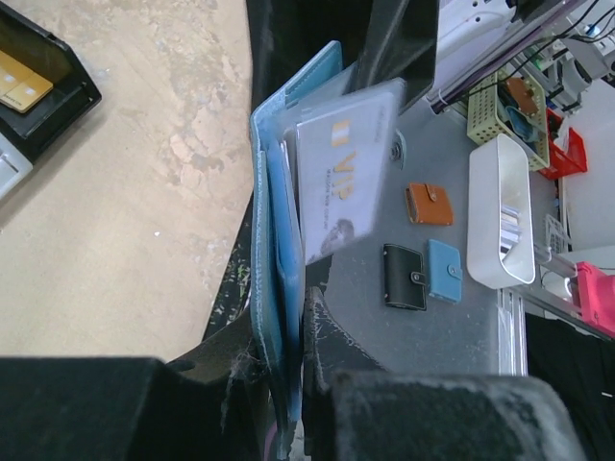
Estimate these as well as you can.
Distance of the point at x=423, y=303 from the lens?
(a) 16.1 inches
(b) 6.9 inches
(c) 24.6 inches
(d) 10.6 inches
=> (c)
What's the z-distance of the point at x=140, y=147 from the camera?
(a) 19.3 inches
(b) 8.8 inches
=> (a)
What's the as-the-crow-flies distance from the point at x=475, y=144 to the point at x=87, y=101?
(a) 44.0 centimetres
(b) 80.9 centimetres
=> (b)
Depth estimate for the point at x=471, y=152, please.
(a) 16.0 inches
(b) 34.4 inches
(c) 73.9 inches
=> (b)
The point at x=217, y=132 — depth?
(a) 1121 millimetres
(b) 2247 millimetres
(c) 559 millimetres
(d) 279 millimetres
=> (c)
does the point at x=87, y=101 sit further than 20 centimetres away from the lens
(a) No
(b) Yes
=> (b)
